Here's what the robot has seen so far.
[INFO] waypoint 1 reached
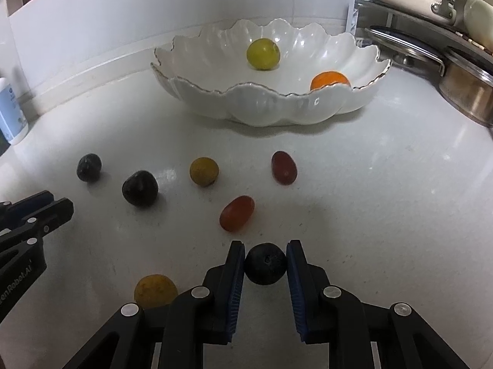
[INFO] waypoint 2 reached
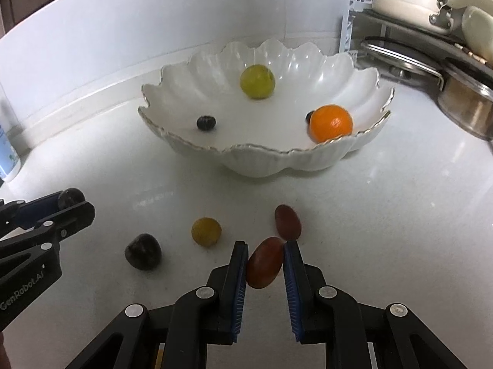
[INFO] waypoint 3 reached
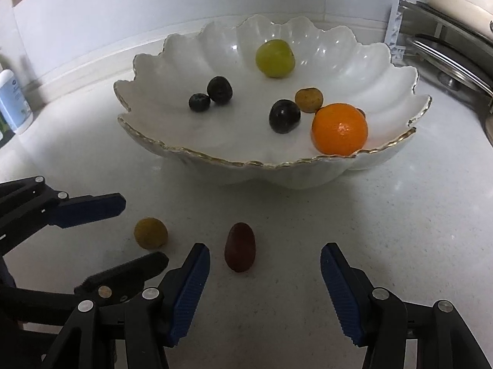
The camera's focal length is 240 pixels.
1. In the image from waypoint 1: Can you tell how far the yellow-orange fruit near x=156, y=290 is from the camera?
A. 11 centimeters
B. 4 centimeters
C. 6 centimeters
A
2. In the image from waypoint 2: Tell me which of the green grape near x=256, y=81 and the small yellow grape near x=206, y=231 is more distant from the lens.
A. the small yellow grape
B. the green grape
B
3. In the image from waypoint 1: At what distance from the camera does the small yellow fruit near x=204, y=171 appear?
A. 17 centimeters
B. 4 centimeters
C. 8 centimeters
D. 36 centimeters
A
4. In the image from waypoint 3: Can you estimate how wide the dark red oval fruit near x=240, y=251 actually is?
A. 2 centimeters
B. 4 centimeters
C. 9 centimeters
A
